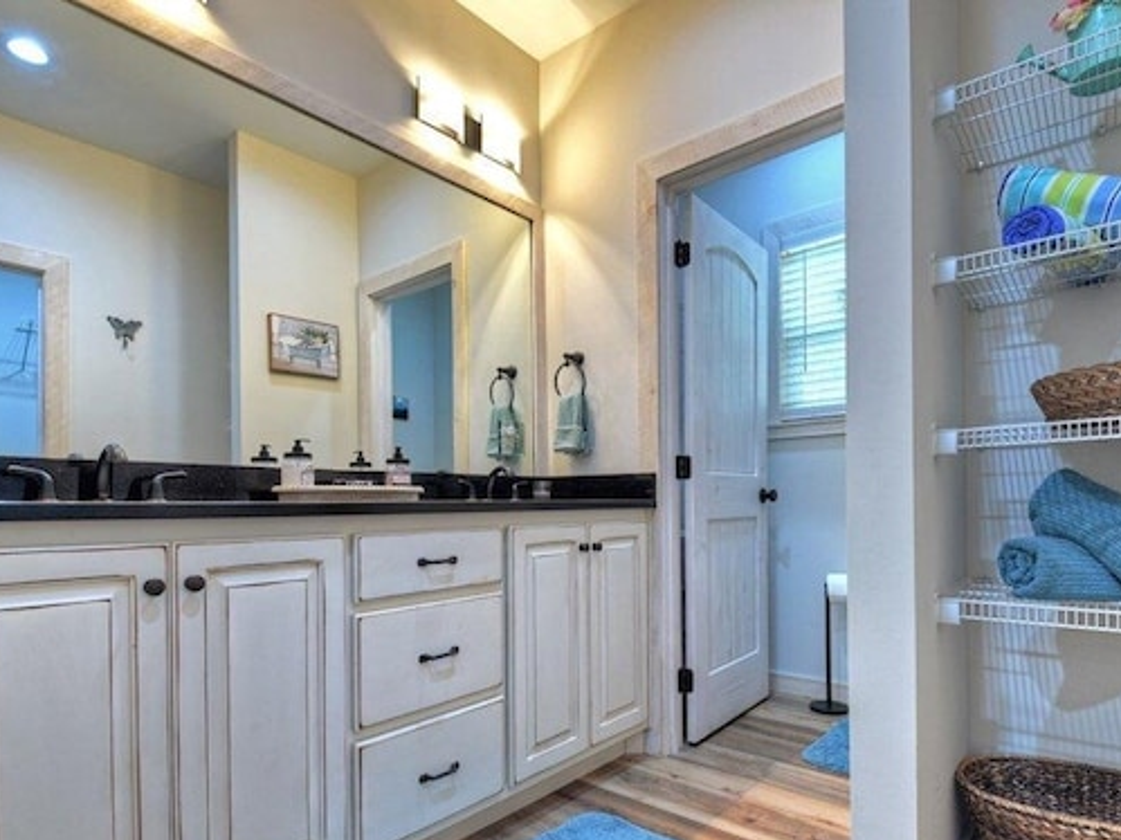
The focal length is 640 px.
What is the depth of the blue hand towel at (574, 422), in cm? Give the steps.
Edges: (572, 392), (571, 455)
Physical size ~ 24.0 cm
Size in pixels = sqrt((572 - 571)**2 + (455 - 392)**2) = 63 px
Distance = focal length * physical size / size in pixels = 640 * 24.0 / 63 = 243.8 cm
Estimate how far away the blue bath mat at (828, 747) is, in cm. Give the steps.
Edges: (839, 719), (839, 775)
Physical size ~ 19.5 cm
Size in pixels = 775 - 719 = 56 px
Distance = focal length * physical size / size in pixels = 640 * 19.5 / 56 = 222.9 cm
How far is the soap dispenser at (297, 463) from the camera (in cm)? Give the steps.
Edges: (298, 439), (298, 487)
Physical size ~ 13.8 cm
Size in pixels = 487 - 439 = 48 px
Distance = focal length * physical size / size in pixels = 640 * 13.8 / 48 = 184.0 cm
